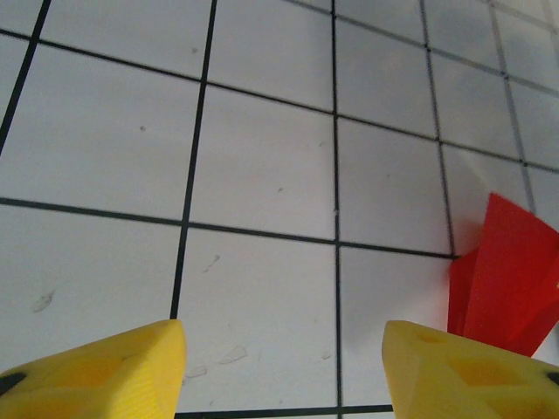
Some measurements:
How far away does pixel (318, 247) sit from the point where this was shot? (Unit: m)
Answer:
0.226 m, roughly.
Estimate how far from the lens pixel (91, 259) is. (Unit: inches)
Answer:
Looks like 7.1 in.
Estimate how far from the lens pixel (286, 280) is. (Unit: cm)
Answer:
Roughly 21.2 cm from the viewpoint.
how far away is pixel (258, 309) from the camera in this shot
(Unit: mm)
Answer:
Roughly 201 mm.
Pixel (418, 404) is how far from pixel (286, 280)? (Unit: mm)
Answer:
It comes to 141 mm.
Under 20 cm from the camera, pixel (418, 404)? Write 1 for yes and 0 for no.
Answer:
1
